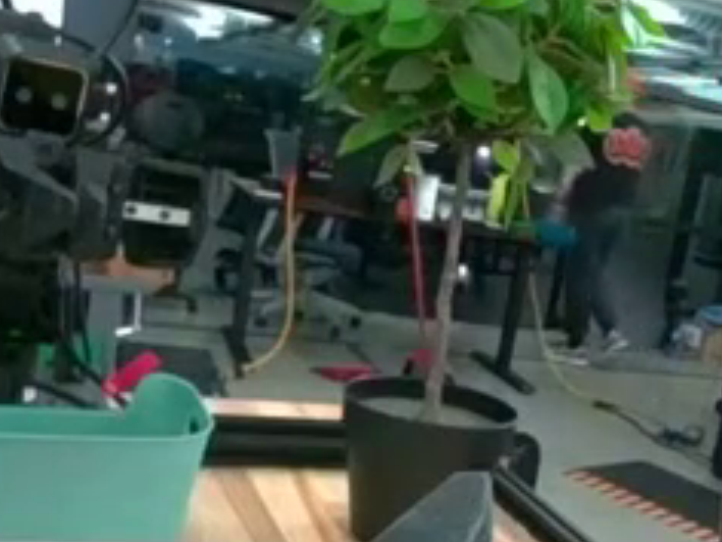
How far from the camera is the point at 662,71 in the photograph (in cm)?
508.1

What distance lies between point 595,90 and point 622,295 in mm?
4780

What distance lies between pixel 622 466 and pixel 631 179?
208.4 centimetres

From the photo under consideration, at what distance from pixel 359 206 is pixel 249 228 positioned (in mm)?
462

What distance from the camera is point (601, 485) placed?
10.779 ft

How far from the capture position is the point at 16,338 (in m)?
0.723

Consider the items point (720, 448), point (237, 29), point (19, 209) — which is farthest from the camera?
point (237, 29)

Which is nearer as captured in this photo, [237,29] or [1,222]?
[1,222]

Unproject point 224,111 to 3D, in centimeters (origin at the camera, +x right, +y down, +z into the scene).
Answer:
(-52.4, -63.6, 428.6)

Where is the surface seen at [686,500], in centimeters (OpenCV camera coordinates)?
(110.3, 77.5, 323.6)

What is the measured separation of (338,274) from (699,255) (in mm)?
2011

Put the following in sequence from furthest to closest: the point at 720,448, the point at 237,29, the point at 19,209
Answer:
the point at 237,29 > the point at 720,448 > the point at 19,209

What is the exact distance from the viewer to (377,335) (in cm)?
463.0

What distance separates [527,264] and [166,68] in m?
1.843

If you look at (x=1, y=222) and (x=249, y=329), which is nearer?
(x=1, y=222)

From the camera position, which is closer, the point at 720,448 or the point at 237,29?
the point at 720,448

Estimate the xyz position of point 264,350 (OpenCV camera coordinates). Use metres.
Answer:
(-0.377, 0.332, 4.257)

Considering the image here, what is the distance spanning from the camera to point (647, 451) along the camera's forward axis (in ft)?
12.345

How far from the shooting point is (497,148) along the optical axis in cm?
60.1

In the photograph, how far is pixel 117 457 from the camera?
565 millimetres

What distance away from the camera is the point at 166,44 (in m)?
4.201

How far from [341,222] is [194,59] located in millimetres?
892

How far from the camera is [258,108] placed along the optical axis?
4.314 m
